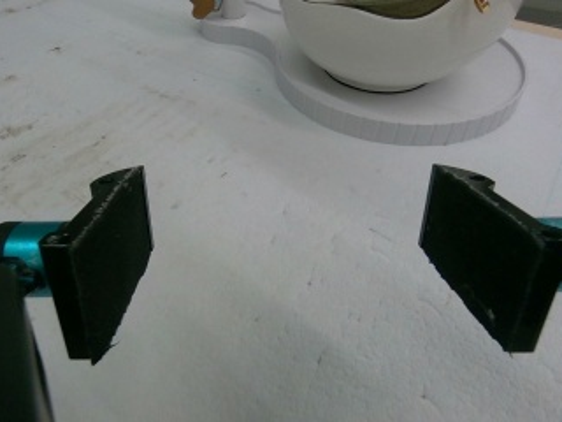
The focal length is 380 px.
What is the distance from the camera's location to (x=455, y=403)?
0.445 ft

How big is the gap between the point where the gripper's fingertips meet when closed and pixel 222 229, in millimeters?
77

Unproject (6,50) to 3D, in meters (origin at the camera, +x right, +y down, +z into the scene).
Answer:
(-0.238, -0.139, 0.312)

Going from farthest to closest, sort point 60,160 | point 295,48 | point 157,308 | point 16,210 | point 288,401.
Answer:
point 295,48 > point 60,160 > point 16,210 > point 157,308 > point 288,401

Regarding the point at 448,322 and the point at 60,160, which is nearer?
the point at 448,322

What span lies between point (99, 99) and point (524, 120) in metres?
0.280

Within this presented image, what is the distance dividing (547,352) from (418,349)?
47mm

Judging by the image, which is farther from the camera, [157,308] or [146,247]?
[157,308]

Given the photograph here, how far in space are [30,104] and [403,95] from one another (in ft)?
0.821

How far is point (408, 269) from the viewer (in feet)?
0.564

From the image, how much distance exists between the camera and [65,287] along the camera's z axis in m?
0.069

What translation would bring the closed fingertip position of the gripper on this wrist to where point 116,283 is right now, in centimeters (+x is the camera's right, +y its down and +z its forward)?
(-3.9, 1.0, -2.8)

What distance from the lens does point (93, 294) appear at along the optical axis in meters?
0.075

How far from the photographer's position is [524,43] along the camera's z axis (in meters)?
0.319

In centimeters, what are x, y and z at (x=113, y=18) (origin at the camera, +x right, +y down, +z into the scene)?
(-16.0, -18.4, 35.2)

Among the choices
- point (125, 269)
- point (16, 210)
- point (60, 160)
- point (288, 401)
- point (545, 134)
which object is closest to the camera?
point (125, 269)

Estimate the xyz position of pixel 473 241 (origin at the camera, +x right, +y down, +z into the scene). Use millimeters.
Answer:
(45, 7, 93)

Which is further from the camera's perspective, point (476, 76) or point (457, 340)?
point (476, 76)

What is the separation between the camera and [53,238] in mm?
69

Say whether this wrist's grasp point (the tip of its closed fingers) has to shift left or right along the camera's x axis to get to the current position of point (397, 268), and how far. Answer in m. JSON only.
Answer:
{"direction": "right", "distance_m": 0.050}

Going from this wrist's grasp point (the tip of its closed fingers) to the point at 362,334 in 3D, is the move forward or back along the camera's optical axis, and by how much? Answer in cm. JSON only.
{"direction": "forward", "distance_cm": 3.8}

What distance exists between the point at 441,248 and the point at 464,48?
0.143m

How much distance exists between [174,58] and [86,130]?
0.332 ft

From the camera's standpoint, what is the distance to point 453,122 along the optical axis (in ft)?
0.739

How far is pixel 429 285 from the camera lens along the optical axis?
16.7 centimetres

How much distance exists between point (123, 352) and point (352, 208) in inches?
4.84

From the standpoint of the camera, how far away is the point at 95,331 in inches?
2.95
